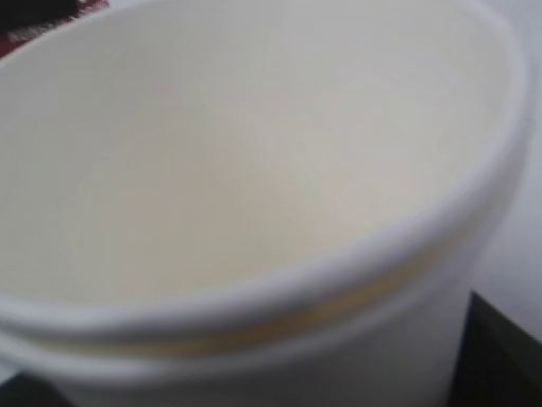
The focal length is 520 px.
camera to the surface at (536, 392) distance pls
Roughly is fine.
7 centimetres
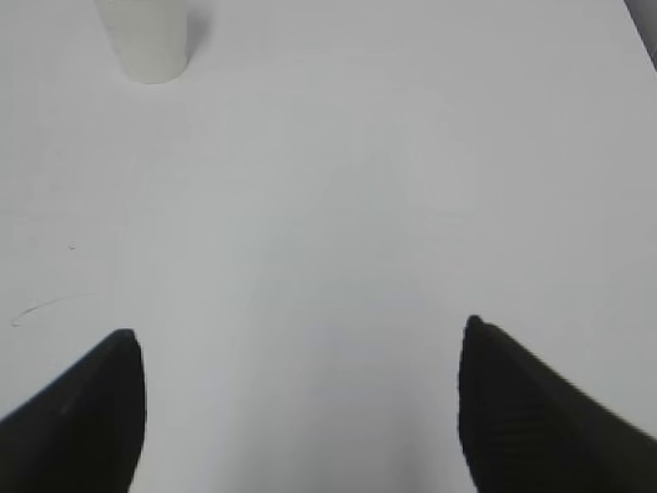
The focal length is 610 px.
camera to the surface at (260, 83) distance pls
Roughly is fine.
48 centimetres
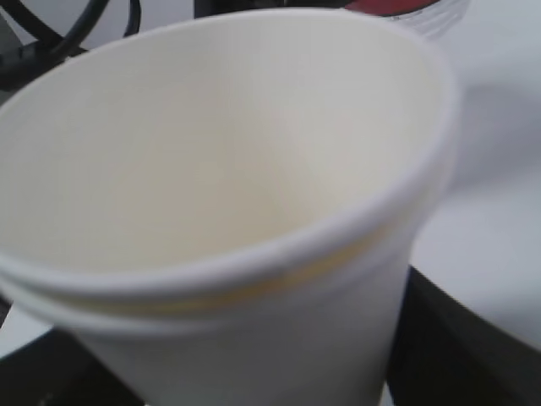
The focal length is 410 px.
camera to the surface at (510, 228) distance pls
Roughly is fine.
20 centimetres
